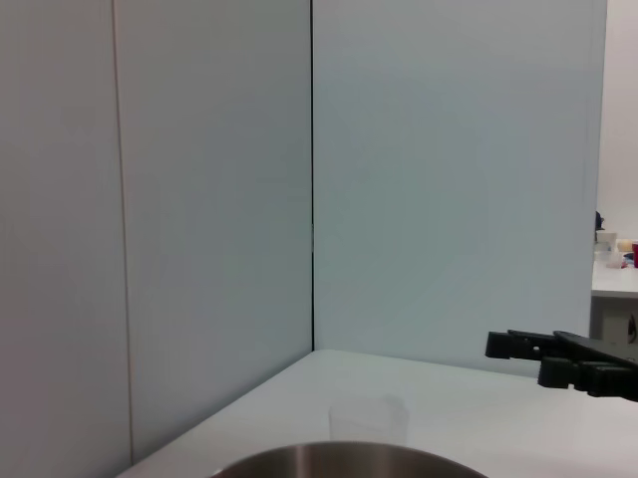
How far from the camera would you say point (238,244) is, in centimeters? 75.0 cm
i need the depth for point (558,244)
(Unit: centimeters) 79.5 cm
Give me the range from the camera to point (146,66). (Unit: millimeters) 582 mm
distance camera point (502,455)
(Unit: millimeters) 613 mm
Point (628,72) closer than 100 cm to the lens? Nope
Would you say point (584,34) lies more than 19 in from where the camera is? Yep
